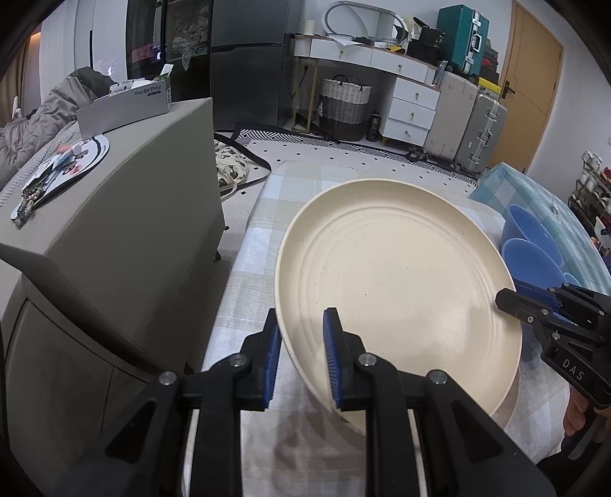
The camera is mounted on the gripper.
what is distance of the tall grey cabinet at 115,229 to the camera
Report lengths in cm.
It's about 19.1 centimeters away.

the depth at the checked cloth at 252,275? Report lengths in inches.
Maybe 10.7 inches.

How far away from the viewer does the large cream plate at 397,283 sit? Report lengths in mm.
Its depth is about 159 millimeters.

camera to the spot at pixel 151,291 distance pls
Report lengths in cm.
About 27.8 centimeters.

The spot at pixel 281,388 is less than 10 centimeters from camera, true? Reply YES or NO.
NO

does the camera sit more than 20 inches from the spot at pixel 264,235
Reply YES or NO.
NO

